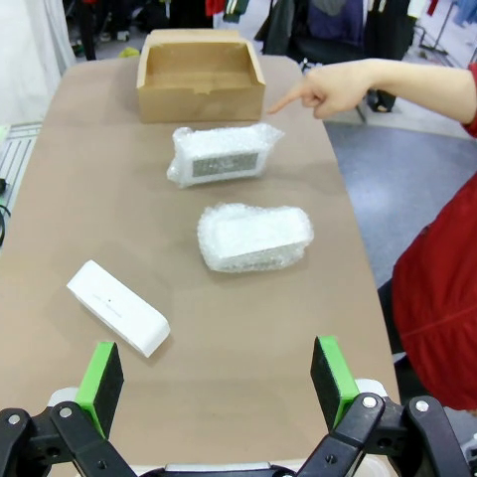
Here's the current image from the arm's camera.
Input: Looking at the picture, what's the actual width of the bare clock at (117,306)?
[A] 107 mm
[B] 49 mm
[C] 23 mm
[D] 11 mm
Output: B
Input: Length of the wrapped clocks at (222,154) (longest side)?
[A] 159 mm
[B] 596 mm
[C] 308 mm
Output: A
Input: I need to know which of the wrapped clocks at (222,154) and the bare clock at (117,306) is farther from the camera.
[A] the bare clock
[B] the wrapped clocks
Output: B
